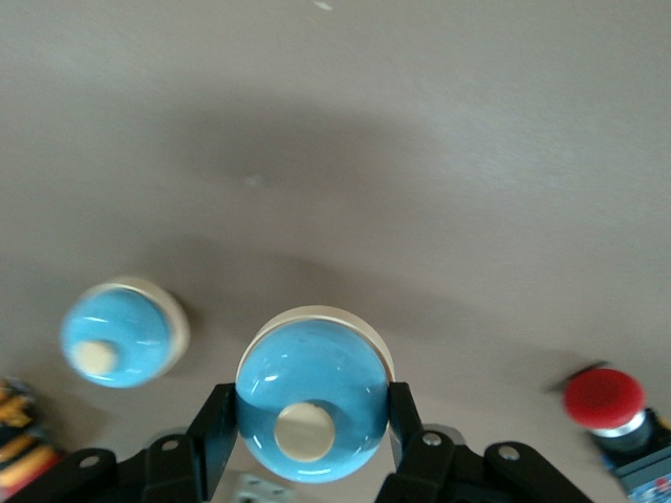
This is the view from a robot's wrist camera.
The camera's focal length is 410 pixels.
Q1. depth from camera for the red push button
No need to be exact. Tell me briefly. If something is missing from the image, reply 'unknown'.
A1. Measured from the camera, the red push button is 0.21 meters away.

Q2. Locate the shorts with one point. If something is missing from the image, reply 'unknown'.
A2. unknown

